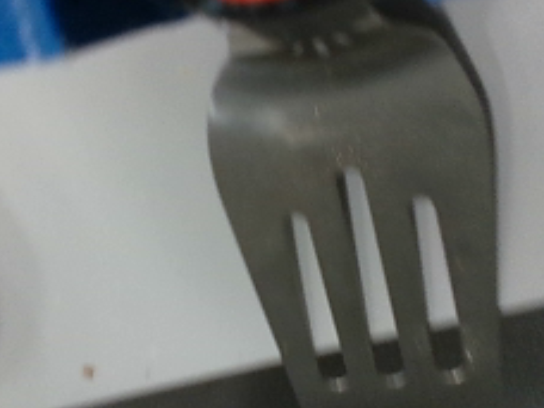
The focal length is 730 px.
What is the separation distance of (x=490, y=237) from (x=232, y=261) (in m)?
0.044

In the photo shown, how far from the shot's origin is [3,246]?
0.135 meters

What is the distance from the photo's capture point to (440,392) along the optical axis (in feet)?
0.490

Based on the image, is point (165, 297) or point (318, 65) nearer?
point (318, 65)

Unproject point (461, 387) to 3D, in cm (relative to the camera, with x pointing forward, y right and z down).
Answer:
(14.8, 3.8, 3.7)

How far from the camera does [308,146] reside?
109 mm

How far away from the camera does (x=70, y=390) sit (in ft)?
0.527

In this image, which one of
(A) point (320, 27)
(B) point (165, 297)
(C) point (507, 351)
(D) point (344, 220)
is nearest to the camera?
(A) point (320, 27)

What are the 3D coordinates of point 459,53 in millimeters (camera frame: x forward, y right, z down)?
(102, 26, -21)

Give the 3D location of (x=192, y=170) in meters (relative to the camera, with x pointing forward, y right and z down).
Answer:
(0.120, -0.013, -0.005)

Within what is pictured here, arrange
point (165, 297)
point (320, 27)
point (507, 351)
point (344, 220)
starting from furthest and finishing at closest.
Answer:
point (507, 351)
point (165, 297)
point (344, 220)
point (320, 27)

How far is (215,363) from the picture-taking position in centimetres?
15.0

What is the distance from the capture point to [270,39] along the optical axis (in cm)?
10.0

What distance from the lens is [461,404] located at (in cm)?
15.2

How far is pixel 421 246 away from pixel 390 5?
4.4 centimetres

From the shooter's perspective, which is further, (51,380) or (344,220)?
(51,380)

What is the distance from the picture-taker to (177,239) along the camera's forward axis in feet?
0.425

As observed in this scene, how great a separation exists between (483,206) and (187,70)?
50mm

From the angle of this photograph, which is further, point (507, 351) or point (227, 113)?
point (507, 351)

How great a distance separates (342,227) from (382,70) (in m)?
0.030

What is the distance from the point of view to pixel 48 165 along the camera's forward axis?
12.2 cm

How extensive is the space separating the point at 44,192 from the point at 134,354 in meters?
0.043

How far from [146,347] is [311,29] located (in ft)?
0.262
